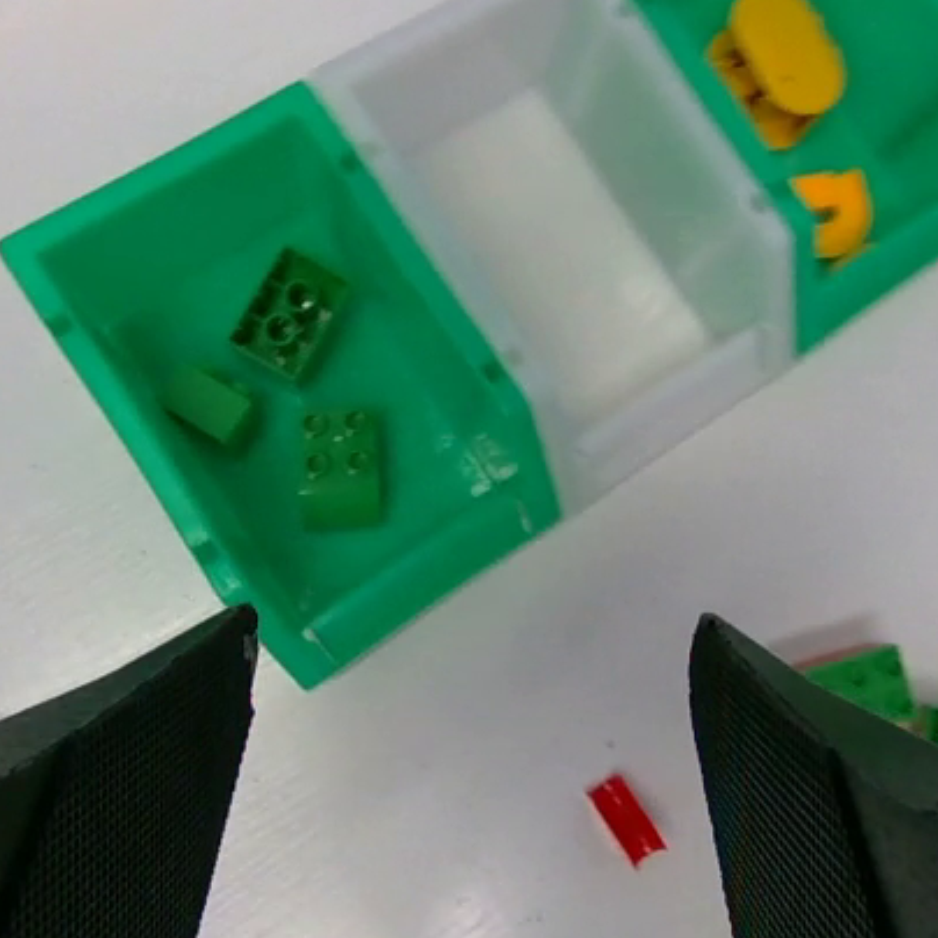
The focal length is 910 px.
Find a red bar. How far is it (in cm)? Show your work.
Location: (614, 802)
Opposite edges: (602, 783), (648, 853)
Apparent span = √((648 − 602)² + (853 − 783)²) = 84 px
True span ≈ 3.2 cm
Distance from the camera = focal length × true span / apparent span = 910 × 3.2 / 84 = 34.7 cm
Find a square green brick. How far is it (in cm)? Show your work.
Location: (340, 491)
Opposite edges: (341, 412), (341, 528)
Apparent span = 528 − 412 = 116 px
True span ≈ 4.7 cm
Distance from the camera = focal length × true span / apparent span = 910 × 4.7 / 116 = 36.9 cm
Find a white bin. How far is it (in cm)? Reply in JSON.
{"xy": [525, 124], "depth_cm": 40.8}
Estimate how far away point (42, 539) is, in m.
0.361
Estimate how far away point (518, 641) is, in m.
0.382
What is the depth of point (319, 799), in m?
0.363
